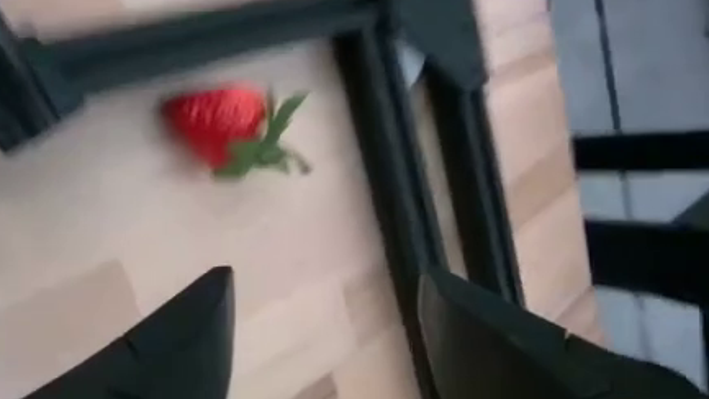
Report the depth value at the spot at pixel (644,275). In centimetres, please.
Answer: 56.4
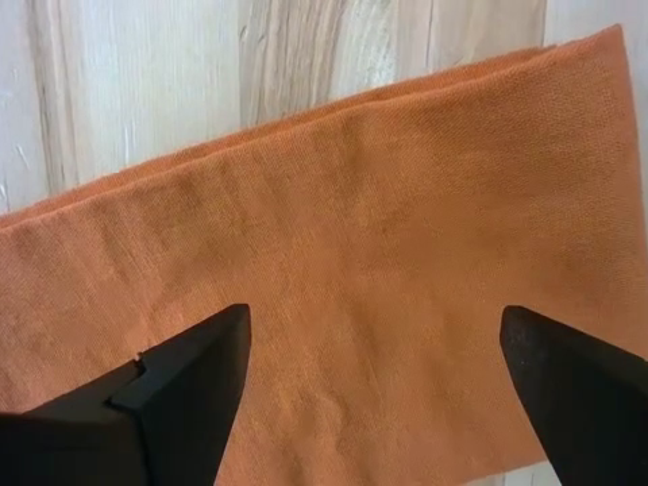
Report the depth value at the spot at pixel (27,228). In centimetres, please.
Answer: 11.9
